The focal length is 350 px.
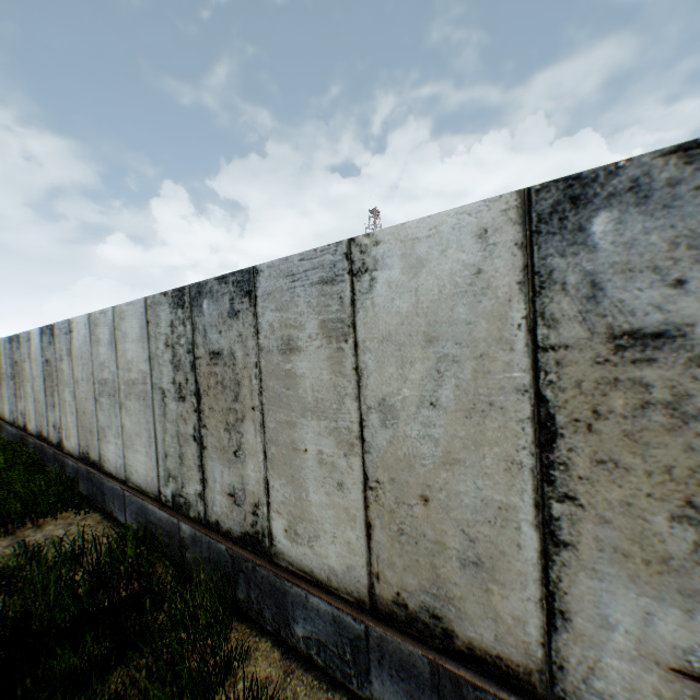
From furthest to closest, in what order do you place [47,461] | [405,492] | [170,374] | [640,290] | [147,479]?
[47,461] → [147,479] → [170,374] → [405,492] → [640,290]

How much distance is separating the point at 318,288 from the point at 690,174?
2.25m

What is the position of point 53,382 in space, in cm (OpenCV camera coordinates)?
(-703, 76, 828)

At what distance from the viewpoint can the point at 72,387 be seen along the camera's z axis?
289 inches

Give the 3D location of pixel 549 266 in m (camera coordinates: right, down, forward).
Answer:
(1.07, -0.45, 1.88)

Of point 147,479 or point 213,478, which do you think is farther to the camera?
point 147,479

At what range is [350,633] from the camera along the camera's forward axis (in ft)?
9.38

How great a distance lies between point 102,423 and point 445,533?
6510 mm

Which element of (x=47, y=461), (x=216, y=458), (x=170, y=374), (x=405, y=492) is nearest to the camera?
(x=405, y=492)

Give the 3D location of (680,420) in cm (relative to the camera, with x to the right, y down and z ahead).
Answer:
(151, 32, 160)

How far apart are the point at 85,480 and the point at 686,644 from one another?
8.80 meters

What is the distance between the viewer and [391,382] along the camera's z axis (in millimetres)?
2533

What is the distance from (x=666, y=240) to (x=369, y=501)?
7.86 ft

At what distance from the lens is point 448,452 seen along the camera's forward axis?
2.29 m

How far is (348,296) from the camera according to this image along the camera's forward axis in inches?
107

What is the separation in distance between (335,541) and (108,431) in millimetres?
5220

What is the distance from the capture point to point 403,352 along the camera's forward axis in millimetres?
2461

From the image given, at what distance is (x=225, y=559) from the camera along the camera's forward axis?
396 centimetres

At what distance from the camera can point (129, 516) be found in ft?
18.6

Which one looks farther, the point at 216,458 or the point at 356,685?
the point at 216,458

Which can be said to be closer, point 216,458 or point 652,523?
point 652,523

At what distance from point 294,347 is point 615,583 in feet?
8.49

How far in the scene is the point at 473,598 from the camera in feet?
7.37
